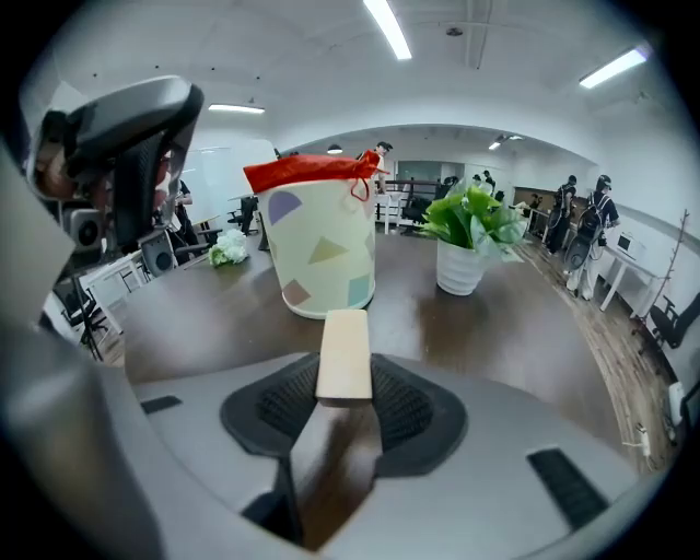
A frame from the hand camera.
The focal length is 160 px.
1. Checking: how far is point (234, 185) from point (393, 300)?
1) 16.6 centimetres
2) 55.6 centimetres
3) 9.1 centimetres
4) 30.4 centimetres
2) 55.6 centimetres
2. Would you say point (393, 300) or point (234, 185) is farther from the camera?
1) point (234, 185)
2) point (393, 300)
1) point (234, 185)
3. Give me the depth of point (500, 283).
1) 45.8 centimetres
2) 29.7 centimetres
2) 29.7 centimetres
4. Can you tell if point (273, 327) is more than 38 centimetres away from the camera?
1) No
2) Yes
1) No
